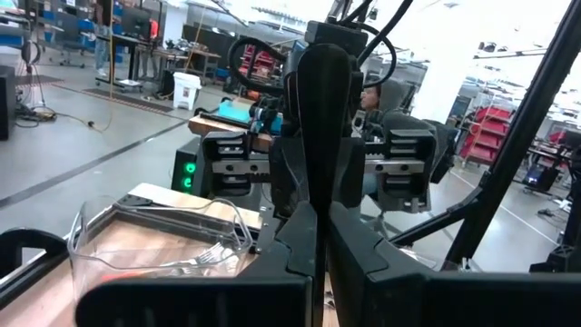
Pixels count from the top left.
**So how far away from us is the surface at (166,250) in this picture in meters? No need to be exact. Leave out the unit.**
0.6

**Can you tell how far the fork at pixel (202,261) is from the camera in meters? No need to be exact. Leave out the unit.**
0.6

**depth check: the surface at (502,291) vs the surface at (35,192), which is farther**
surface at (35,192)

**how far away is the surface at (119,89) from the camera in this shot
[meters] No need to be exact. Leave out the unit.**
5.2

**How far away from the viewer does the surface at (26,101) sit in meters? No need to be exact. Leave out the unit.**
3.5

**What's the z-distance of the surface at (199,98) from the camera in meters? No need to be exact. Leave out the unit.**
5.1

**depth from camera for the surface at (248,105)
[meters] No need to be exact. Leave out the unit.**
2.1

